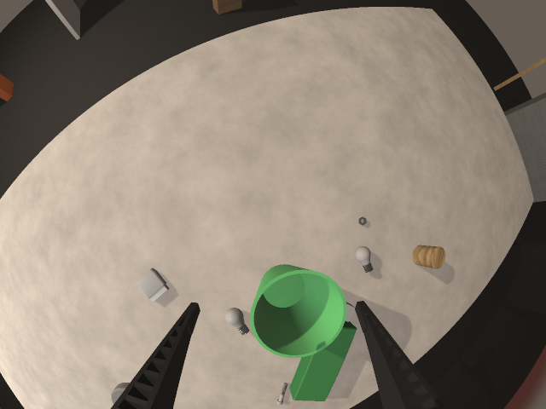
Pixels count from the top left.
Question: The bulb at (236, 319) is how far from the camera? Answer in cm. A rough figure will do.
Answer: about 24 centimetres

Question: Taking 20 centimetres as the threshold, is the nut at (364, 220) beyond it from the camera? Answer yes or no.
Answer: yes

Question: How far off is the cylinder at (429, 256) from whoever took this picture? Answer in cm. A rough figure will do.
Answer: about 26 centimetres

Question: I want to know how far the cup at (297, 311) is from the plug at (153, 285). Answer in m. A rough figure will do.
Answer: about 0.18 metres

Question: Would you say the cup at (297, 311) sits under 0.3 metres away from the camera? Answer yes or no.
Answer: yes

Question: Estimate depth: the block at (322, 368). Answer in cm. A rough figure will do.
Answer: about 24 centimetres

